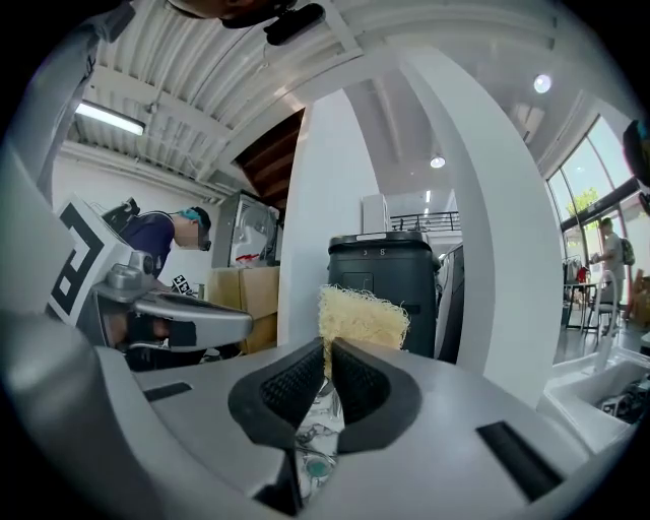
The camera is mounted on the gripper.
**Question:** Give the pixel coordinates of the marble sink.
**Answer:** Not in this picture

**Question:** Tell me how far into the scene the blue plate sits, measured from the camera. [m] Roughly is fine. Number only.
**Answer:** Not in the image

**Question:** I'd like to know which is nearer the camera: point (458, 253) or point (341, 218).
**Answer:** point (458, 253)

